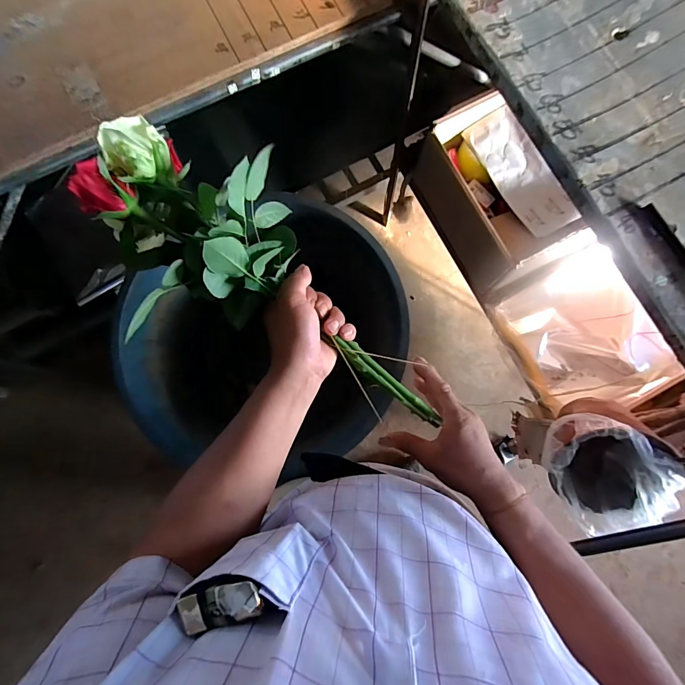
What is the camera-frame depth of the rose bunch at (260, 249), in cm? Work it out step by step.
Edges: (101, 125), (440, 424)
Real size across the line of sight: about 45.0 cm
Size in pixels = sqrt((440 - 101)^2 + (424 - 125)^2) = 452 px
Focal length: about 380 px
Depth = focal length * real size / size in pixels = 380 * 45.0 / 452 = 37.8 cm
